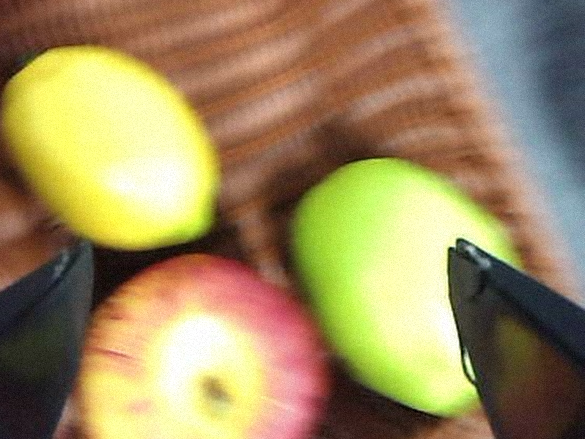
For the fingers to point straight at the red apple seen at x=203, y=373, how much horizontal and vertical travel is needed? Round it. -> left: 2 cm, then down: 7 cm
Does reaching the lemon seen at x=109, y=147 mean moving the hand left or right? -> left
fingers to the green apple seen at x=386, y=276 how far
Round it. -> 12 cm
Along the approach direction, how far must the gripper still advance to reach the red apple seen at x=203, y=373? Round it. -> 6 cm
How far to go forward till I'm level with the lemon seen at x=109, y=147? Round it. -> 11 cm
